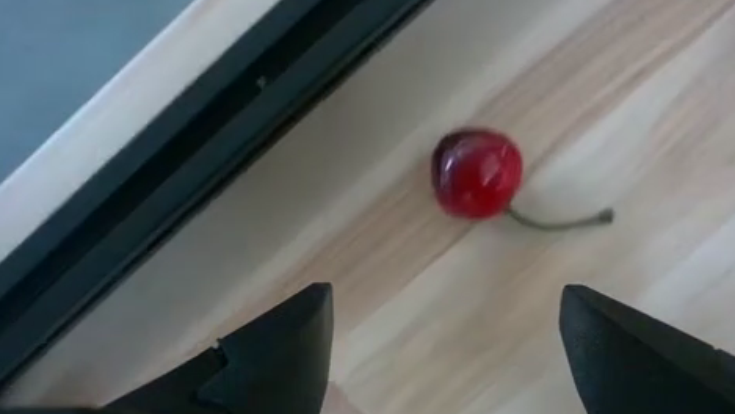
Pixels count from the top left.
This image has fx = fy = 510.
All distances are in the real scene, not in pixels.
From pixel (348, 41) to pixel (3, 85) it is 1186mm.
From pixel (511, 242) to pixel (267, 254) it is 69mm.
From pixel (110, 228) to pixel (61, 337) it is 49mm.
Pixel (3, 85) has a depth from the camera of 1052mm.
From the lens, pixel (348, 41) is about 125mm away.
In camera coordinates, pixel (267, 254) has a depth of 146mm.
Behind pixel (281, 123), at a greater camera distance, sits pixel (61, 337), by 21mm.
